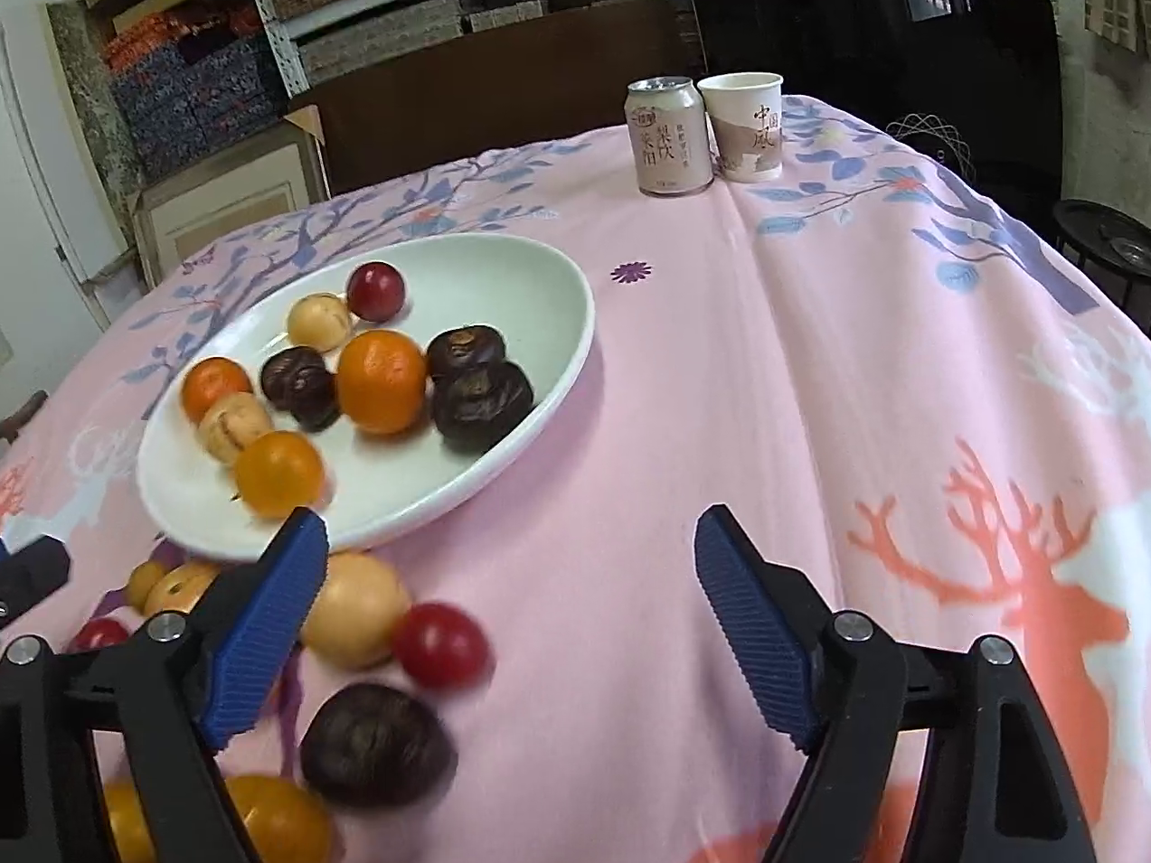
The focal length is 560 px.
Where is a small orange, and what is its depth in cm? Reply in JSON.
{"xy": [382, 371], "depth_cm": 23.4}
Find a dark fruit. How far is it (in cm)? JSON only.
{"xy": [376, 751], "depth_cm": 12.6}
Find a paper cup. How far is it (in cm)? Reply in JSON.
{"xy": [743, 102], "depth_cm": 37.0}
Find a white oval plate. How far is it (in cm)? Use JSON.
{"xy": [517, 286], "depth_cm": 31.9}
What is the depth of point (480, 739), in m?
0.141
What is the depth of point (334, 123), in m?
1.147
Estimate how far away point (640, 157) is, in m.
0.421
